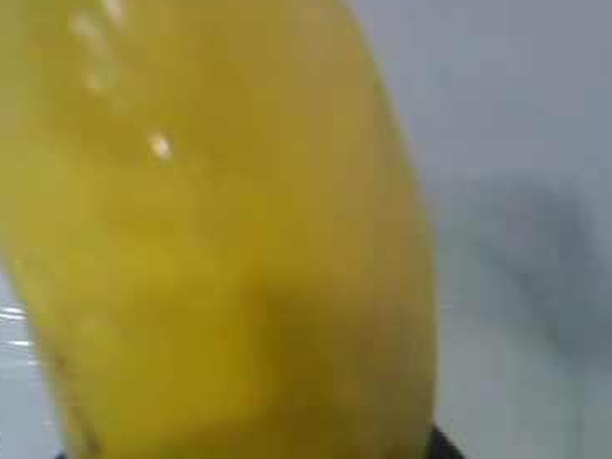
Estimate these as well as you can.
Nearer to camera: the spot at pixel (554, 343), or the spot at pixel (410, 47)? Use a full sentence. Checking the spot at pixel (554, 343) against the spot at pixel (410, 47), the one with less depth is the spot at pixel (554, 343).
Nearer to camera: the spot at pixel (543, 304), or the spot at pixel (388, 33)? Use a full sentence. Checking the spot at pixel (543, 304) against the spot at pixel (388, 33), the one with less depth is the spot at pixel (543, 304).
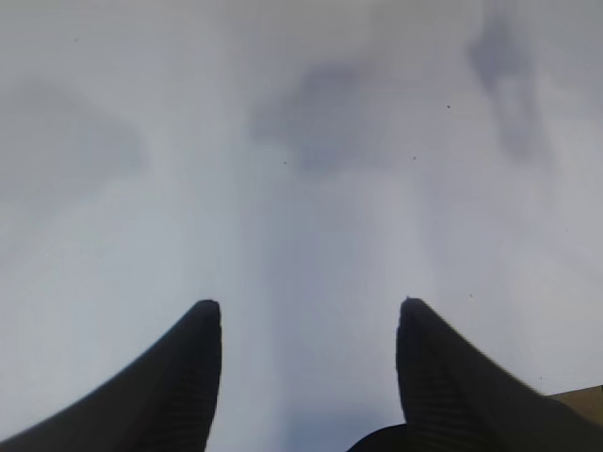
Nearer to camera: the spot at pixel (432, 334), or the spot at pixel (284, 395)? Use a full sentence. Checking the spot at pixel (432, 334) against the spot at pixel (284, 395), the one with less depth is the spot at pixel (432, 334).
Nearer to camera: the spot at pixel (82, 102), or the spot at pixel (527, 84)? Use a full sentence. Checking the spot at pixel (82, 102) against the spot at pixel (527, 84), the one with less depth is the spot at pixel (82, 102).
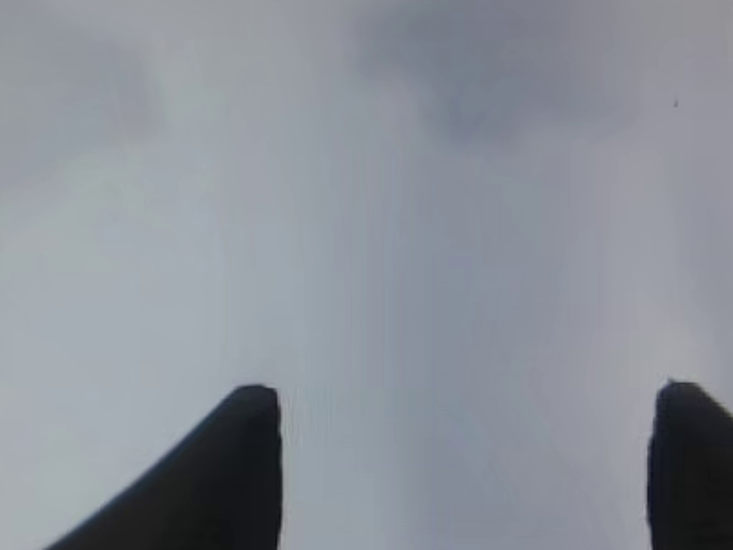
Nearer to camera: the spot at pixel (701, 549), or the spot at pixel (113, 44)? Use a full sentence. Checking the spot at pixel (701, 549) against the spot at pixel (113, 44), the one with less depth is the spot at pixel (701, 549).
